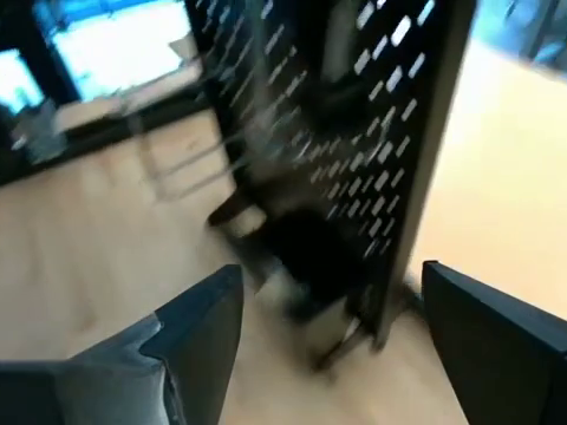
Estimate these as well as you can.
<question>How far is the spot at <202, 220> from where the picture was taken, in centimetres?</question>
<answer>56.4 centimetres</answer>
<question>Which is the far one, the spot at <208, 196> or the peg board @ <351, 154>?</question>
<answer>the spot at <208, 196></answer>
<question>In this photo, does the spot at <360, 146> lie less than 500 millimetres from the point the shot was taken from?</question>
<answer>yes</answer>
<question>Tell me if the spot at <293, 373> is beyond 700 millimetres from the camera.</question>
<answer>no</answer>
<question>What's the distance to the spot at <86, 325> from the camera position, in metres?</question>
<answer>0.462 metres</answer>
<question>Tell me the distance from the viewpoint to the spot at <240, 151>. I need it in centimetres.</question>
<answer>47.4 centimetres</answer>
